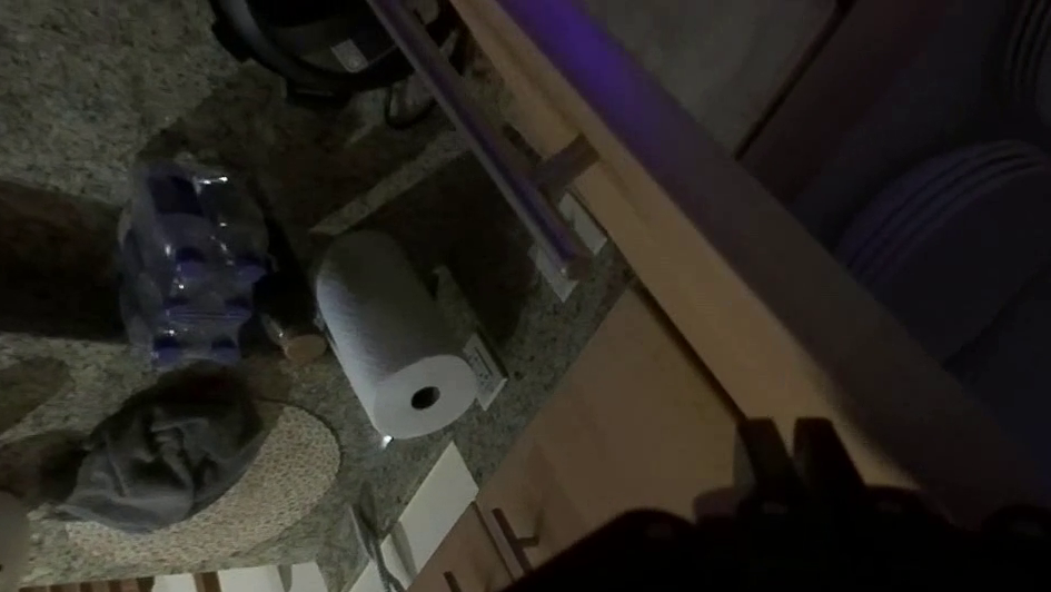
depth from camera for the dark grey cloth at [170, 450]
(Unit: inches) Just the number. 41
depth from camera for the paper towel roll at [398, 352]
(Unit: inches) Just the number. 42
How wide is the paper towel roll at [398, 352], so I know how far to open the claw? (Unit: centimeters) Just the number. 15
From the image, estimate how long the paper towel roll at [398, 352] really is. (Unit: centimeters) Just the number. 30
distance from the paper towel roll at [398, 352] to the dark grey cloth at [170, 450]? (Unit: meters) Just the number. 0.32
